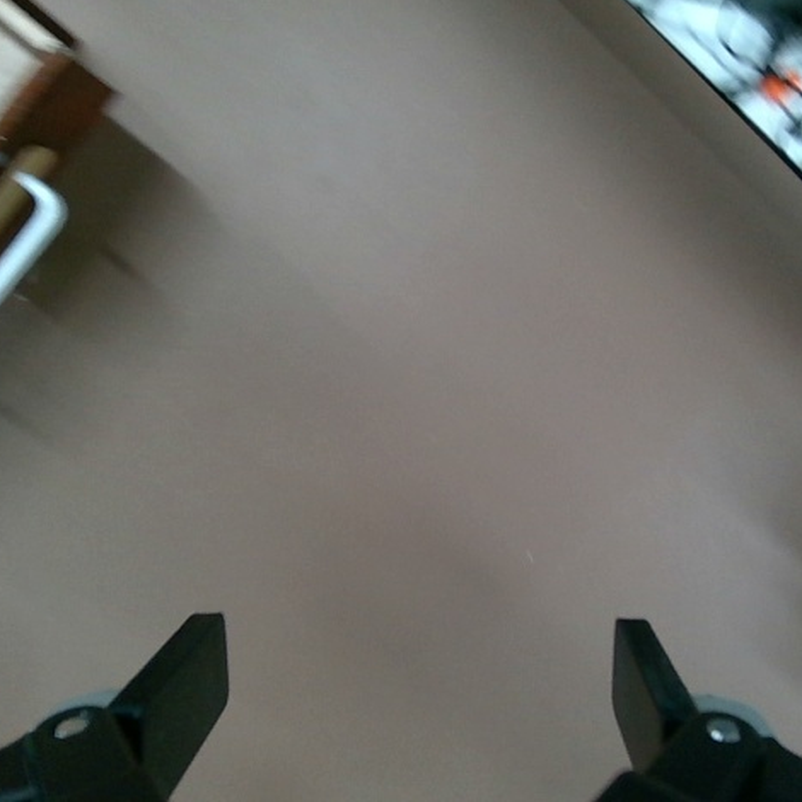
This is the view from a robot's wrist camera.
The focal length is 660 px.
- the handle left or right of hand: left
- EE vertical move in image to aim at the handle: up
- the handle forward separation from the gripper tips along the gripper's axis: 29 cm
